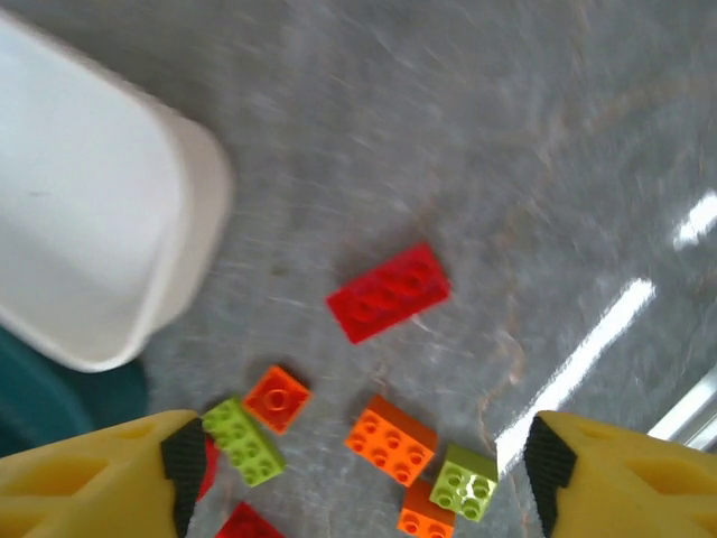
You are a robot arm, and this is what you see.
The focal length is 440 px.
The distance from the camera to the spot at pixel x=286, y=490 is 31.9 cm.
Measured from the camera, the red brick at x=389, y=291 is 24.1 cm away.
Seen from the camera, the spot at pixel x=281, y=277 lies further off than the spot at pixel x=700, y=332 by about 5.9 cm.
Relative to the camera, the spot at pixel x=533, y=300 sits at a depth of 24.1 cm.
The camera is separated from the spot at pixel x=360, y=91 by 24.2 cm.
Of the spot at pixel x=131, y=518 and the spot at pixel x=361, y=480, the one in front from the camera's view is the spot at pixel x=131, y=518.
